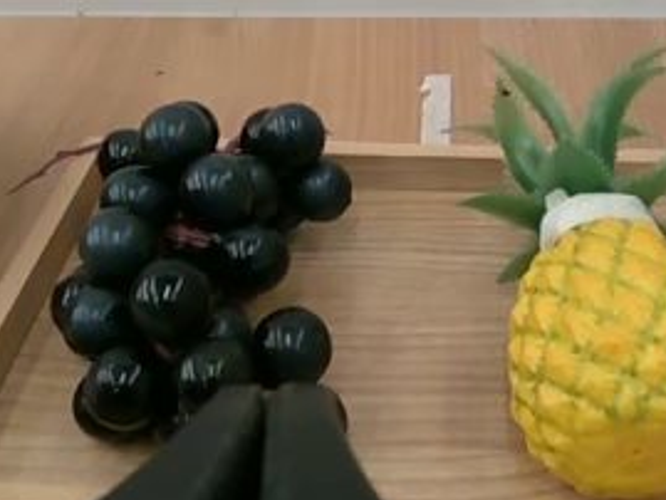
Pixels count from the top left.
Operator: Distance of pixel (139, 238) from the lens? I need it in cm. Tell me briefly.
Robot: Roughly 26.2 centimetres from the viewpoint.
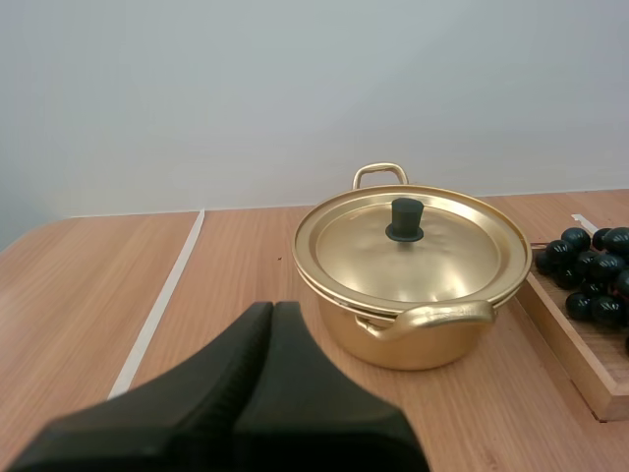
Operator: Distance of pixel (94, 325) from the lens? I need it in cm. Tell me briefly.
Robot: Roughly 33.1 centimetres from the viewpoint.
